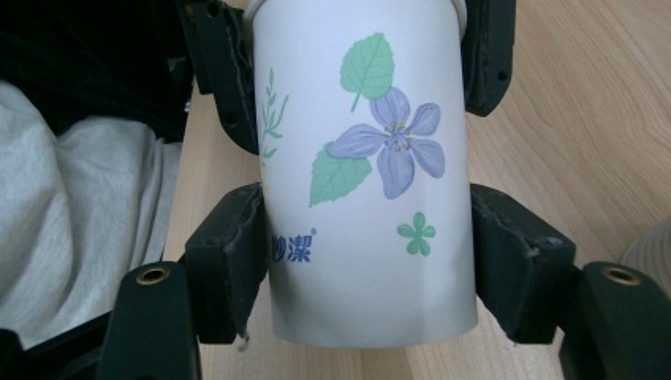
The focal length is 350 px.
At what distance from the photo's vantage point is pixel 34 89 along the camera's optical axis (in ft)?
0.852

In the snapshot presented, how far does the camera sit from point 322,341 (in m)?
0.070

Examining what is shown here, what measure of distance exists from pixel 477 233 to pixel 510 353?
0.110 meters

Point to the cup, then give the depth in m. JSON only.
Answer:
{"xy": [364, 197], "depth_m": 0.068}

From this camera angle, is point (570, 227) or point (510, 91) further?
point (510, 91)

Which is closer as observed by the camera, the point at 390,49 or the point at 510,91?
the point at 390,49

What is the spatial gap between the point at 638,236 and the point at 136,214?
292 millimetres

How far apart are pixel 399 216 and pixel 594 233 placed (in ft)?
0.545

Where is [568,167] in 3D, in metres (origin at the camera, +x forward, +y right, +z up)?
(0.200, 0.137, 0.013)

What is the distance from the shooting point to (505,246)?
0.232 ft

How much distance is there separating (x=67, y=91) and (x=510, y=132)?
0.333m

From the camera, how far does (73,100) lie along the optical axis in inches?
11.02

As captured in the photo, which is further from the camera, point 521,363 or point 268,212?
point 521,363

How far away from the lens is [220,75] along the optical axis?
92mm

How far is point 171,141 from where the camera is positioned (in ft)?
1.071

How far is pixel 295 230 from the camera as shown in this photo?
0.072 meters

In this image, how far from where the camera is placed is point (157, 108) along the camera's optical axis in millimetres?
319

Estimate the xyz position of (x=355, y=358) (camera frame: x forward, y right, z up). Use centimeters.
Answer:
(16.7, 1.0, -8.2)
